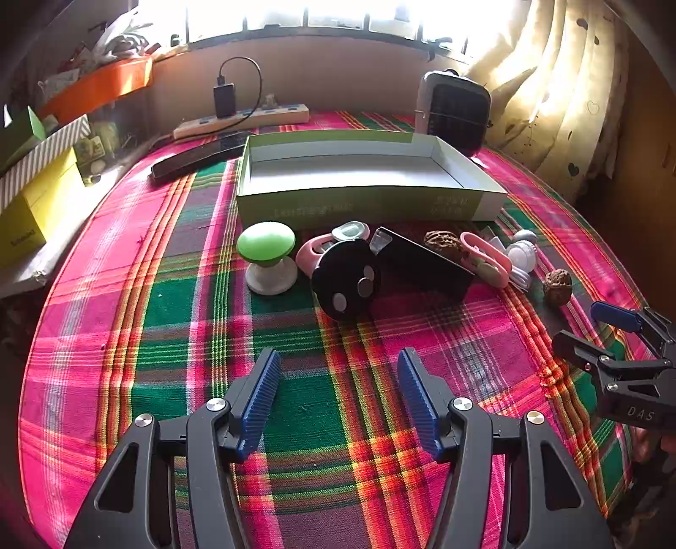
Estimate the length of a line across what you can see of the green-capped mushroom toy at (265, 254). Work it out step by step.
Physical size ≈ 4.3 cm
Edges: (264, 221), (268, 295)
Apparent size = √((268 - 264)² + (295 - 221)²) = 74 px
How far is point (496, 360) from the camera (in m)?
0.131
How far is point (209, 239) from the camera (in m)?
0.182
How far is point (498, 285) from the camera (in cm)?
16.3
